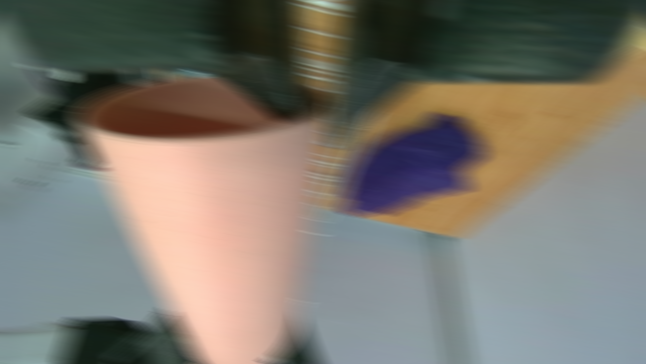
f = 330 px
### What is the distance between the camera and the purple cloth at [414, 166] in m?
0.616m

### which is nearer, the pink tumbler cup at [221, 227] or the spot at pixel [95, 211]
The pink tumbler cup at [221, 227]

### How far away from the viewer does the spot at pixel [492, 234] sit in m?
0.713m

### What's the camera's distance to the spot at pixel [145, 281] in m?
0.644m

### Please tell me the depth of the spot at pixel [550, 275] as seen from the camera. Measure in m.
0.556m

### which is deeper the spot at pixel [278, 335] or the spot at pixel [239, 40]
The spot at pixel [278, 335]

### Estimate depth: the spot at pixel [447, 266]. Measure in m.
0.825m

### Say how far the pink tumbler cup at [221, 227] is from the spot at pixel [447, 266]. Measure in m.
0.828m

